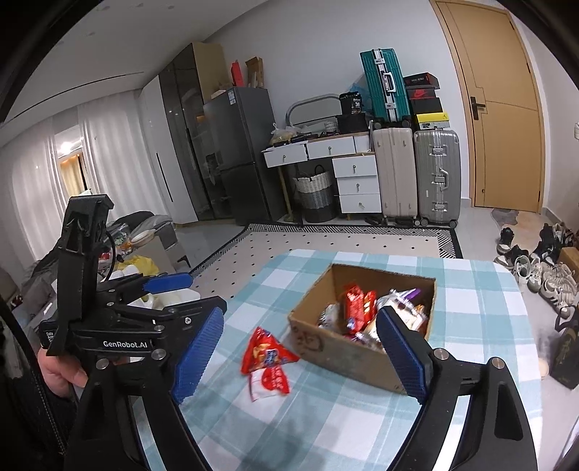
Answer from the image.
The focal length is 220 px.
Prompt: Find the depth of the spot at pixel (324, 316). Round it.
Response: 40 cm.

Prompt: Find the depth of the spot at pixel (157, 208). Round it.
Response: 309 cm.

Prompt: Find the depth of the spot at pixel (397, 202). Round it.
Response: 176 cm.

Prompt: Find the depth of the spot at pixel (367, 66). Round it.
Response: 129 cm.

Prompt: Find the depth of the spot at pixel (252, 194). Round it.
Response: 238 cm.

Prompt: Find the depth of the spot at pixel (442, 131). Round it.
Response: 127 cm.

